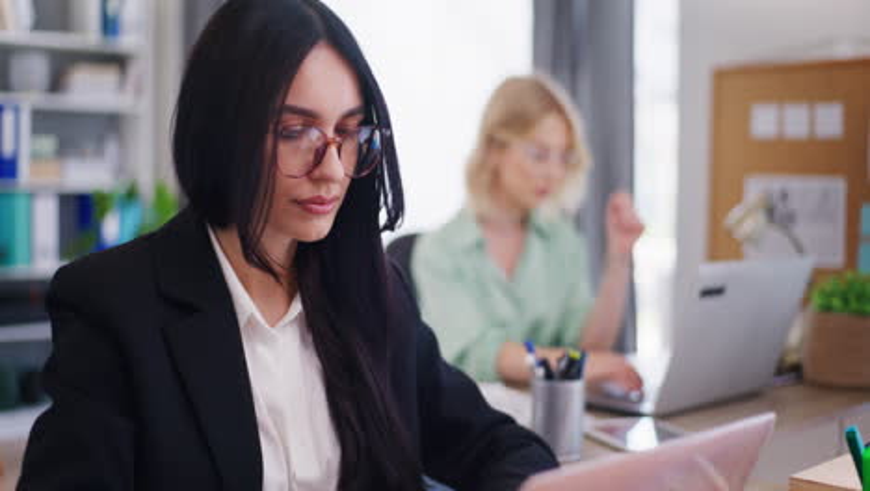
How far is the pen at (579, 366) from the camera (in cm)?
161.9
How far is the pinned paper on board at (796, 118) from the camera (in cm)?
300.8
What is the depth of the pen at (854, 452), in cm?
106.2
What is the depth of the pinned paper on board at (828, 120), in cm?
293.4
